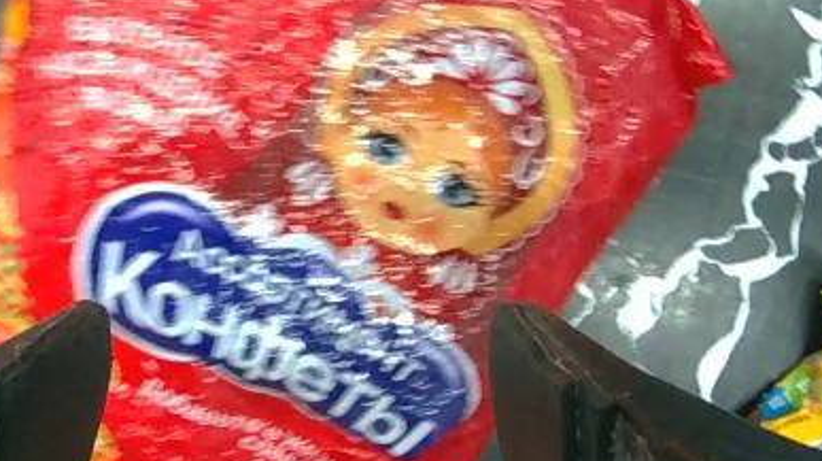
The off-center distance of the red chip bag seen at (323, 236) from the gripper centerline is 3 millimeters to the right.
